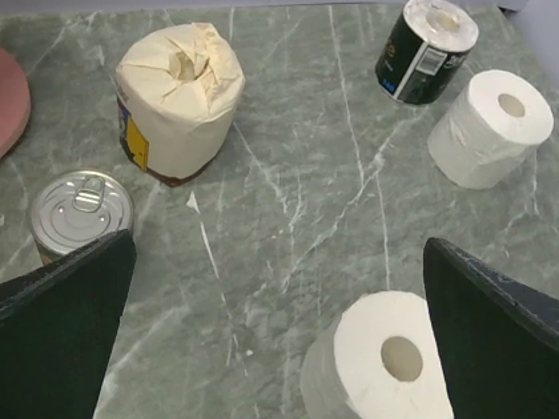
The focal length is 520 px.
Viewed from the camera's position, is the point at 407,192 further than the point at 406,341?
Yes

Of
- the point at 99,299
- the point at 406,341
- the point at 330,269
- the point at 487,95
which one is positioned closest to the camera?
the point at 99,299

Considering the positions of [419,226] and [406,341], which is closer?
[406,341]

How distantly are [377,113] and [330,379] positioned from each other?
37.9cm

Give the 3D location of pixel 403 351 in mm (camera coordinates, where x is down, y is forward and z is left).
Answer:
(111, 410, -98)

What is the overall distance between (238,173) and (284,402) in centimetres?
23.9

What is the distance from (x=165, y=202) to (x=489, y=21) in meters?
0.633

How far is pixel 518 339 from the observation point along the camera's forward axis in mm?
86

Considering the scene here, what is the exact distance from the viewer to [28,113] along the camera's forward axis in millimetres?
526

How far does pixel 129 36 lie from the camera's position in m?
0.630

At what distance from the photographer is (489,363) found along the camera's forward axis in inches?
3.89

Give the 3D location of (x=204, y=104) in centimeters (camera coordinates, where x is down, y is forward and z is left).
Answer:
(-9.4, 46.1, 6.6)

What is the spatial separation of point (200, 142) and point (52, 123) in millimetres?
174

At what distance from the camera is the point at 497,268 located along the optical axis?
593mm

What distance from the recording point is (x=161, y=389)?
0.448 meters

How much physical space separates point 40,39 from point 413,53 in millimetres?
440

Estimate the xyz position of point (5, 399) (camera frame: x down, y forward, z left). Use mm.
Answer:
(32, 90, 46)

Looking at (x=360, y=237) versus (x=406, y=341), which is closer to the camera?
(x=406, y=341)

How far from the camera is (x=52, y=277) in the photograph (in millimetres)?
108

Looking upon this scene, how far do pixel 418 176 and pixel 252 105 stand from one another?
0.722ft

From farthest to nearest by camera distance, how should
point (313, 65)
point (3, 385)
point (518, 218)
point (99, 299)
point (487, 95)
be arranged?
point (313, 65), point (518, 218), point (487, 95), point (99, 299), point (3, 385)

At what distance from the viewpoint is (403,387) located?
0.390 m

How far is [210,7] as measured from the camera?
690 mm
